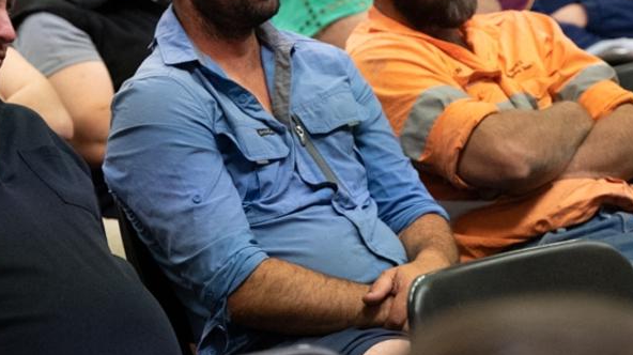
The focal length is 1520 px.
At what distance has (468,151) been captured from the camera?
9.97 feet

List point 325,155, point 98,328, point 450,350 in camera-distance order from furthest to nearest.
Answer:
1. point 325,155
2. point 98,328
3. point 450,350

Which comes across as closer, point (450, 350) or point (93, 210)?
point (450, 350)

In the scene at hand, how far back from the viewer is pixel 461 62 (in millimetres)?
3243

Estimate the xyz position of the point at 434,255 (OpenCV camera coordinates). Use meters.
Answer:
(0.22, 0.14, 2.81)

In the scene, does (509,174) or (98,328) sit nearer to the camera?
(98,328)

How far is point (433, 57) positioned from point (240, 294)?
84cm

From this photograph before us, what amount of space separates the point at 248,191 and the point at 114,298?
0.41 meters

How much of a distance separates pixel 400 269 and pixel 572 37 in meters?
1.90

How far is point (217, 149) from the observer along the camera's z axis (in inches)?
108

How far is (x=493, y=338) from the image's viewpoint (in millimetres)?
854

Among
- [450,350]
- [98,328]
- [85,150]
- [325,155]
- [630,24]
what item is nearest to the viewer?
[450,350]

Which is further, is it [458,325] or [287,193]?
[287,193]

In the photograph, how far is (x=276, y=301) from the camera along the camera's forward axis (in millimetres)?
2601

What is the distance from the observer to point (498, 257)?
223 cm

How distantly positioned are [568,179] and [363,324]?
0.71 m

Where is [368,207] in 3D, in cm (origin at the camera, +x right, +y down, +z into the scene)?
(10, 6, 287)

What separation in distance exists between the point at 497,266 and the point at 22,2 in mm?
1884

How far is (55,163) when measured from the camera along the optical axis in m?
2.63

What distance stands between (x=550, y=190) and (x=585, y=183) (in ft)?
0.26

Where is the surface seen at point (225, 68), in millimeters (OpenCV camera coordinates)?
(-173, -205, 2879)

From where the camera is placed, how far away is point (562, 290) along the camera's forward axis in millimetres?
2277

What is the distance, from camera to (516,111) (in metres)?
3.09
